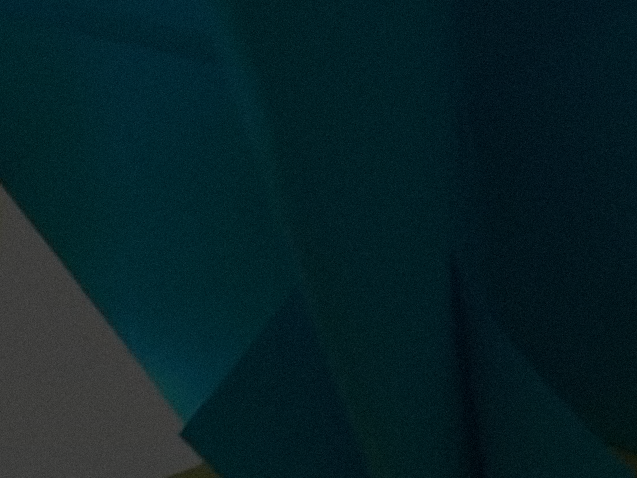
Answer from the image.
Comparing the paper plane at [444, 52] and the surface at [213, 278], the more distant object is the surface at [213, 278].
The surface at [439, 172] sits 70 mm from the camera.
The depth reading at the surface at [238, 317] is 94 mm.
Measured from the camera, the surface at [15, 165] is 94 mm away.
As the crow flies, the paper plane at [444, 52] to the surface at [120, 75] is 32 mm.
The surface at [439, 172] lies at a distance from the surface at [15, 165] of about 46 mm.
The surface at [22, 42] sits 88 mm from the camera.
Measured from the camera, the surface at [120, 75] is 86 mm away.
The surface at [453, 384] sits 75 mm from the camera.
